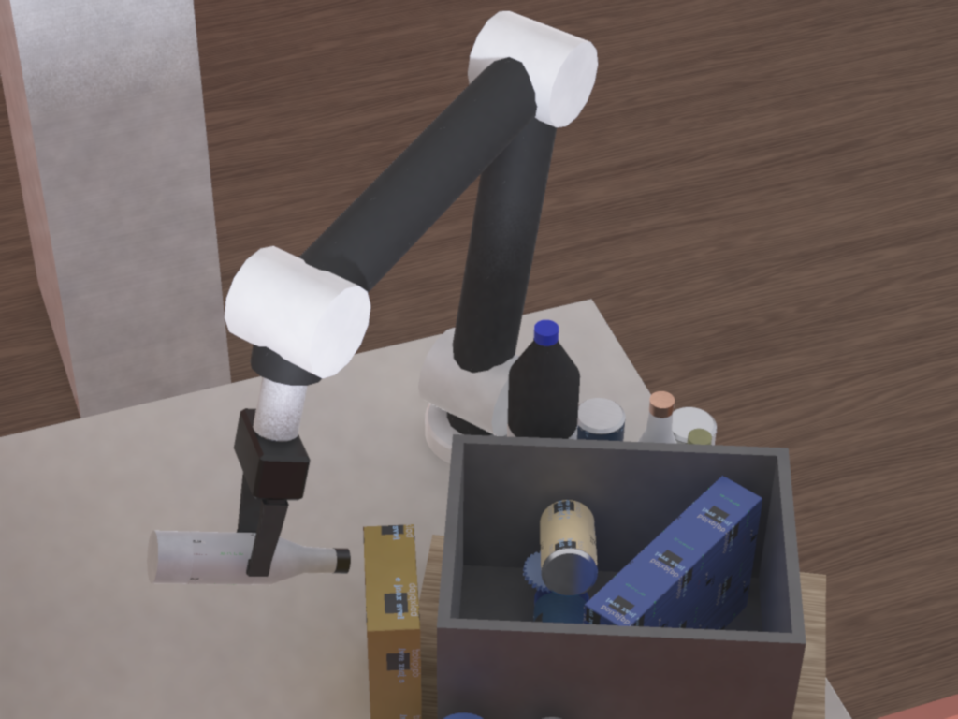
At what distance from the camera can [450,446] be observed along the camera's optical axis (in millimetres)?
2676

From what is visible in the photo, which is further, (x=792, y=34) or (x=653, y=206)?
(x=792, y=34)

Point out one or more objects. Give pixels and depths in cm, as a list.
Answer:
- can (568, 548): 235.7 cm
- box (392, 622): 221.8 cm

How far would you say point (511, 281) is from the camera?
2558 millimetres

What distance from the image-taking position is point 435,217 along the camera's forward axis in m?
2.311

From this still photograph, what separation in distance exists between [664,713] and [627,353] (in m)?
1.541

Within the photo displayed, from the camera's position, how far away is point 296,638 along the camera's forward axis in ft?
8.120

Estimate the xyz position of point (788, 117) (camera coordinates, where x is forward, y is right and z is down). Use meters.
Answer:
(4.329, 0.660, -0.516)

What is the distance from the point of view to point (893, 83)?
4.426m

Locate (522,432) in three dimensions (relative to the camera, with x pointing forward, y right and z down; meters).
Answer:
(2.502, 0.054, 0.089)

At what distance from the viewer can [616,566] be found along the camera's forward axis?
254.8cm

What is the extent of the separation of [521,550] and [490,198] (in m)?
0.440

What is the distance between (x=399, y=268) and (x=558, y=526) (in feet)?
5.262

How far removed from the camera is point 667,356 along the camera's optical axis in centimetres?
376.4

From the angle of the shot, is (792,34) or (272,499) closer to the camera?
(272,499)

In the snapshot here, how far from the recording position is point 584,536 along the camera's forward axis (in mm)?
2389

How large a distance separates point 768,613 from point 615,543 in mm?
213

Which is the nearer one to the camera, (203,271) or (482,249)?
(482,249)
